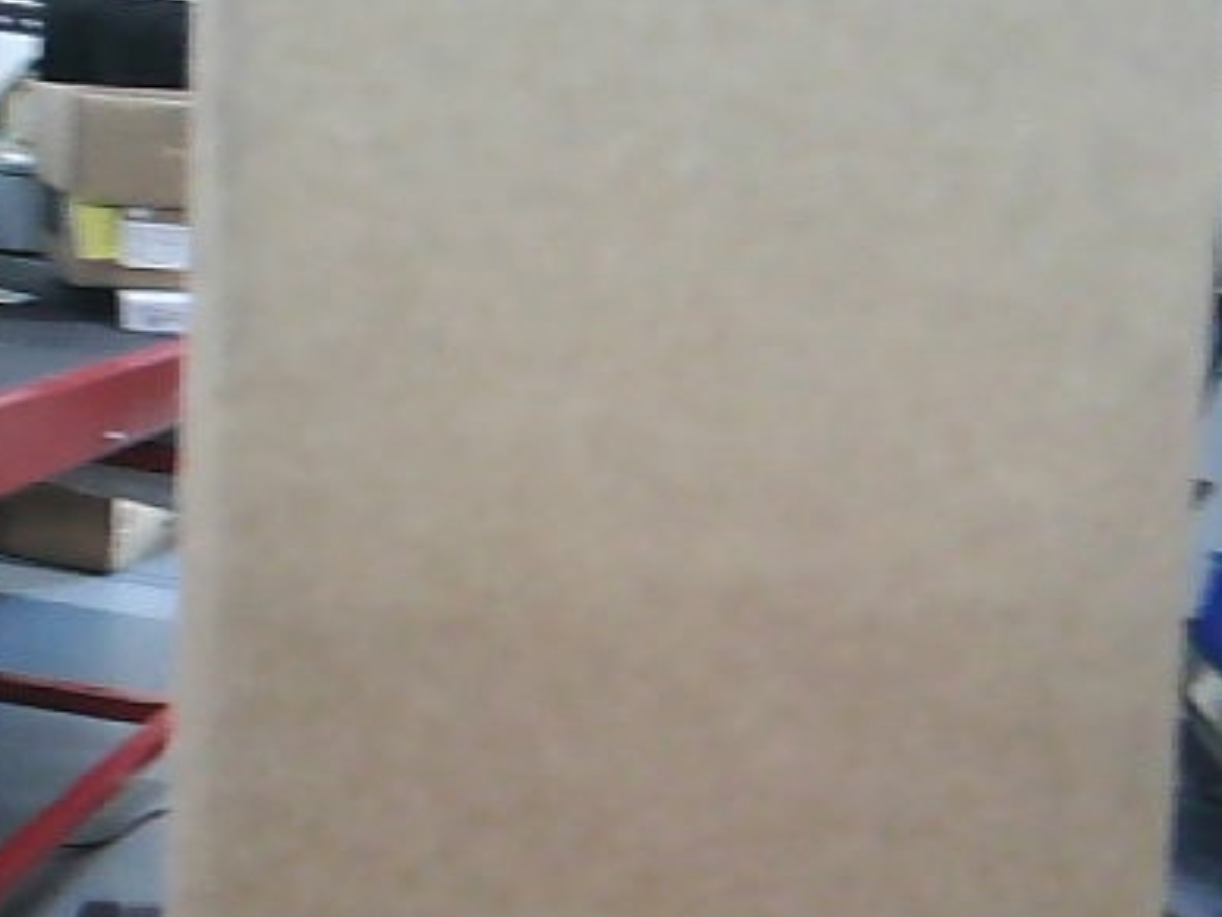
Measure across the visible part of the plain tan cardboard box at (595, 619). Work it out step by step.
Physical span ≈ 4.9 cm
Opposite edges: (191, 605), (1176, 641)
Span in the image = √((1176 − 191)² + (641 − 605)²) = 986 px
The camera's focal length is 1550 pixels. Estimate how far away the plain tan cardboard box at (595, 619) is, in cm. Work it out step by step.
Distance = focal length × physical span ÷ span in the image = 1550 × 4.9 ÷ 986 = 7.7 cm
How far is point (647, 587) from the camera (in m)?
0.077
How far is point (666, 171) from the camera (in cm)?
7.6
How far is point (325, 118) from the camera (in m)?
0.076
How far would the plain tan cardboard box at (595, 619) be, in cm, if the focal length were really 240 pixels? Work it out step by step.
Distance = focal length × physical span ÷ span in the image = 240 × 4.9 ÷ 986 = 1.2 cm
